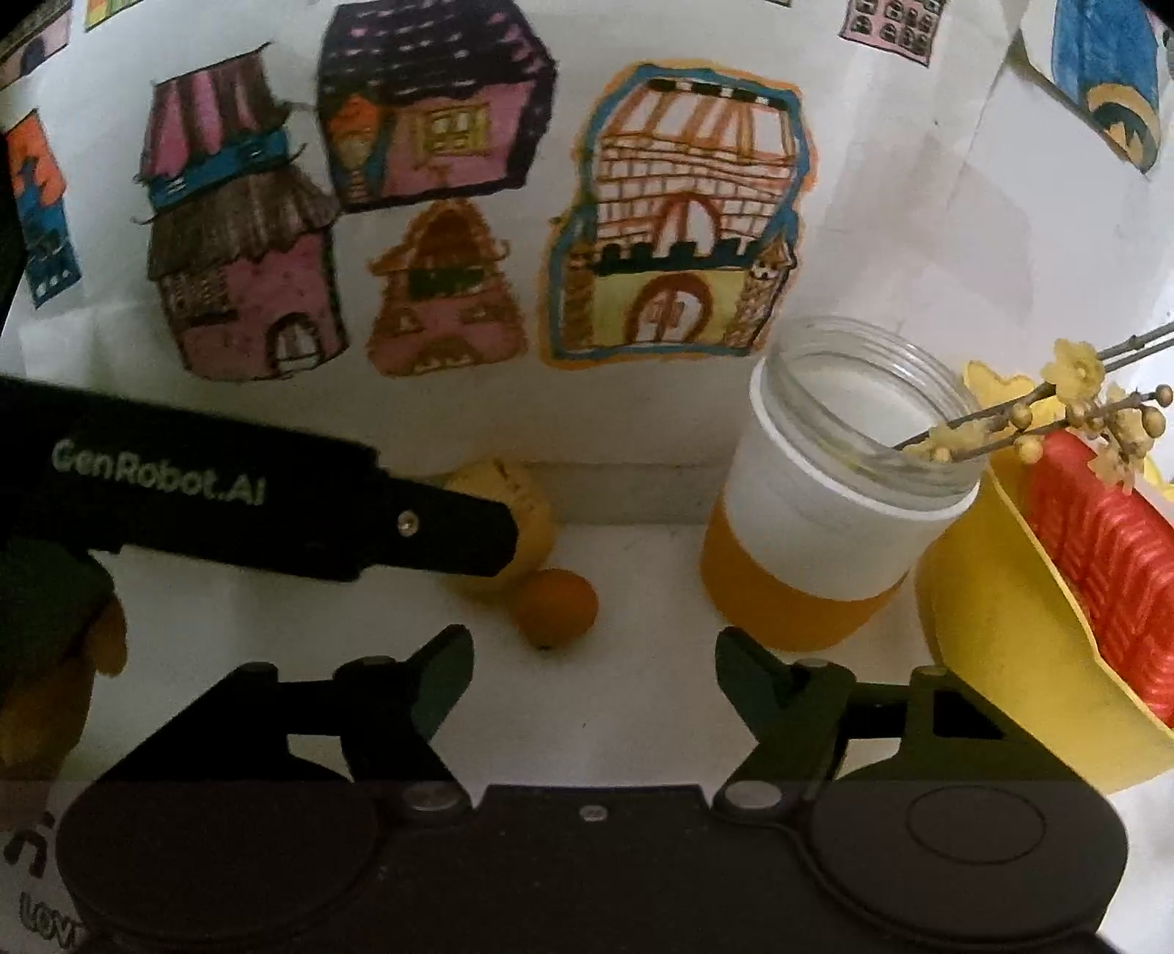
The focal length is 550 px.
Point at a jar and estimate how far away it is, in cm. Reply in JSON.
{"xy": [821, 521], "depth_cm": 15.3}
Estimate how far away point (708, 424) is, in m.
0.211
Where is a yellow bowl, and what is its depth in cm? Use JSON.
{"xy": [1004, 621], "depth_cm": 14.5}
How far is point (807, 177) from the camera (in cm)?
14.1
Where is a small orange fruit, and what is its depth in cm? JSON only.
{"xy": [556, 604], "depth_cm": 18.8}
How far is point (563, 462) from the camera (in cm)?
21.5
